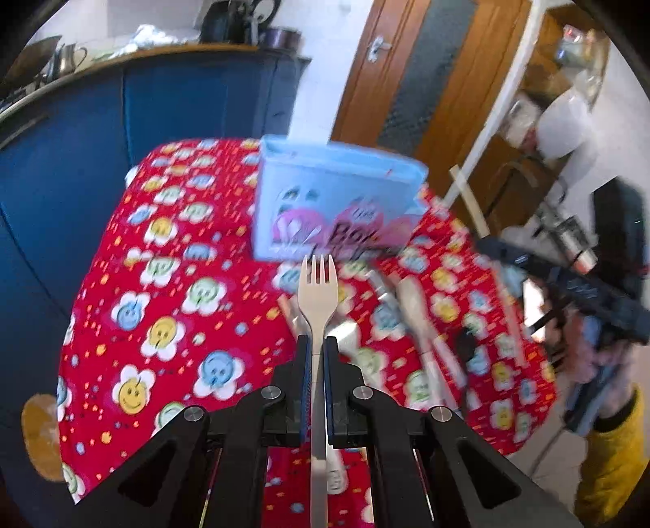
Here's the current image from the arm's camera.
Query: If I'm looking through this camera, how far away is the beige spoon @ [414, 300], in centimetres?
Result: 24.1
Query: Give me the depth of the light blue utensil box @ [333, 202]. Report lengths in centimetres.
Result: 21.8
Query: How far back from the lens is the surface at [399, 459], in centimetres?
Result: 5.0
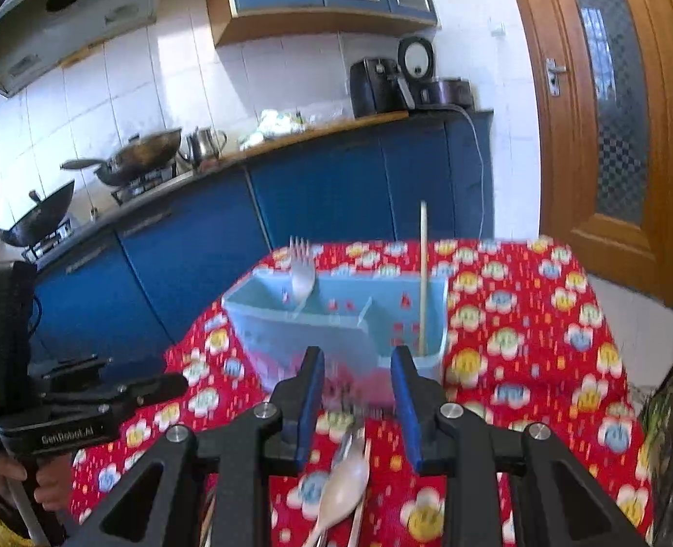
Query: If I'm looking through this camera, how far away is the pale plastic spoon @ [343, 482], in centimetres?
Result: 17.4
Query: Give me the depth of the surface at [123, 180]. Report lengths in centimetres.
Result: 69.6
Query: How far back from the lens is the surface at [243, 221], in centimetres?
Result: 76.9
